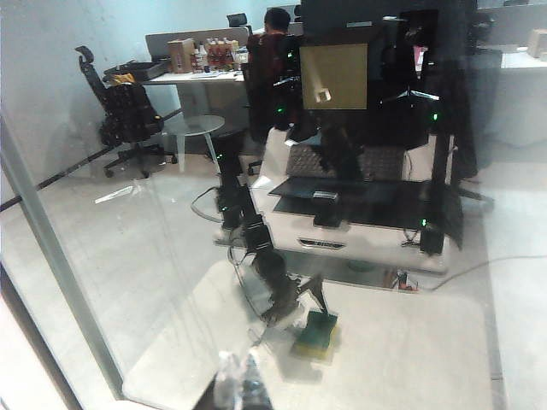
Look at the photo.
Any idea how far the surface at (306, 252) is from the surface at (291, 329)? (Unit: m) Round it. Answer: Roughly 0.28 m
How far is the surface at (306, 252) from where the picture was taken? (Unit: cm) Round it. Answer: Roughly 116 cm
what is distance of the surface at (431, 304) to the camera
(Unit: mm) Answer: Roughly 957 mm
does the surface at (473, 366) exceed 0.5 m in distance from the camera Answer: Yes
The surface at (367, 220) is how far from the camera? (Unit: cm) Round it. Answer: Roughly 125 cm
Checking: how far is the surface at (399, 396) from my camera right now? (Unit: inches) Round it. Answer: Roughly 30 in
